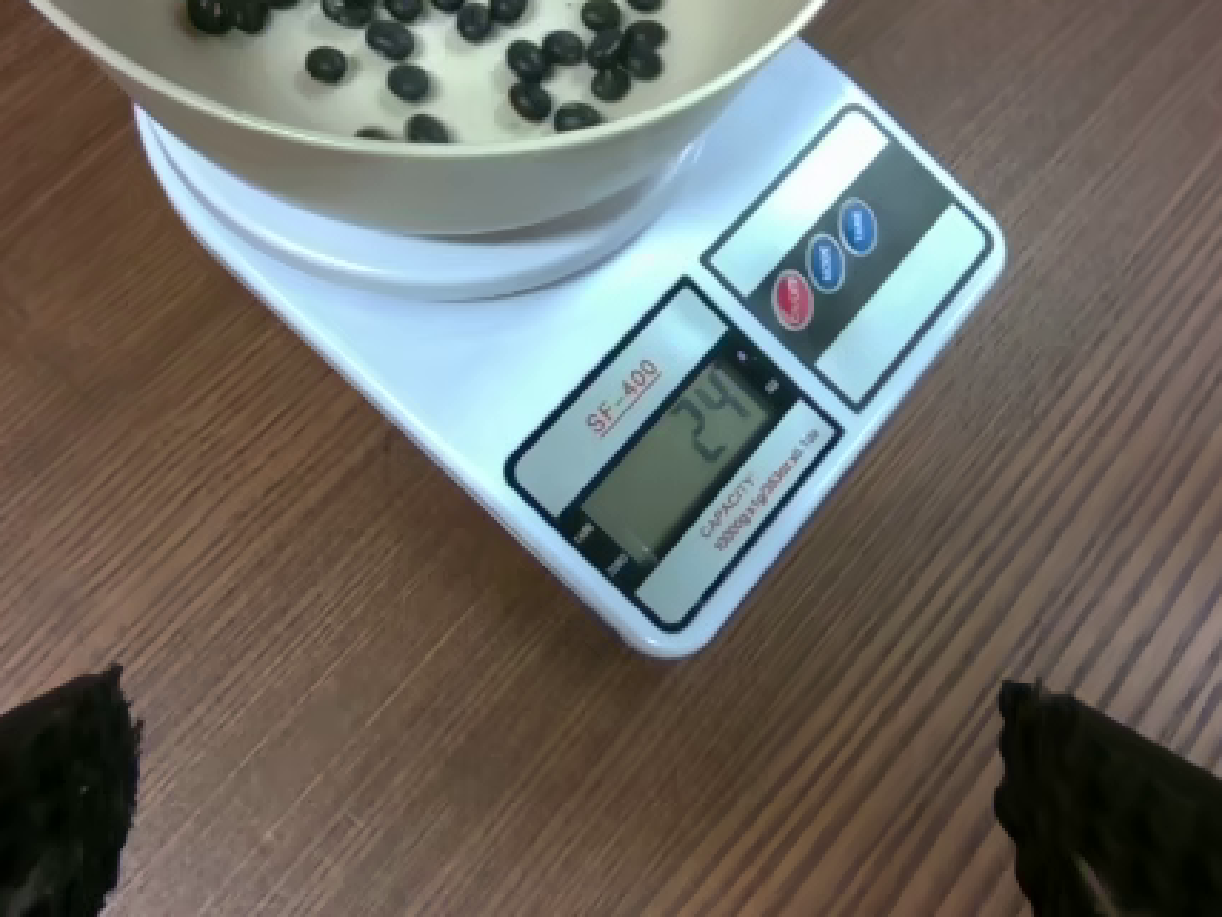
<question>how long the display in real life</question>
<answer>Around 5.0 cm.</answer>
